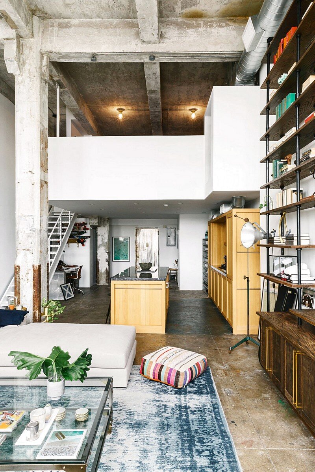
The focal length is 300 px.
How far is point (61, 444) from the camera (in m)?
1.810
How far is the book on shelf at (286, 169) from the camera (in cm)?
368.8
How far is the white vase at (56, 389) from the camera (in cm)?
231.8
